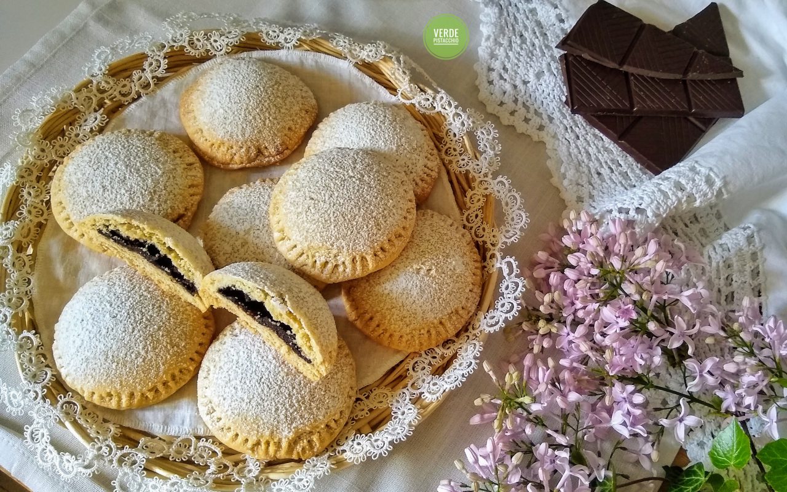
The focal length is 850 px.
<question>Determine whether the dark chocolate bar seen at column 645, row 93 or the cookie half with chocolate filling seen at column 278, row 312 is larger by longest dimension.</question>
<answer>dark chocolate bar</answer>
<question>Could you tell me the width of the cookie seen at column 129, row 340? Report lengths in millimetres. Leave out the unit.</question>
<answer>80</answer>
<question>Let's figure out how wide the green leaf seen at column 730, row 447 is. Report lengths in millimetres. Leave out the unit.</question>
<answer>21</answer>
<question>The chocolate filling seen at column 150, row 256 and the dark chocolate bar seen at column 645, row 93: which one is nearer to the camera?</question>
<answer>chocolate filling</answer>
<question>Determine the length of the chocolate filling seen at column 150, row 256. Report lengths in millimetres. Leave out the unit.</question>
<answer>57</answer>
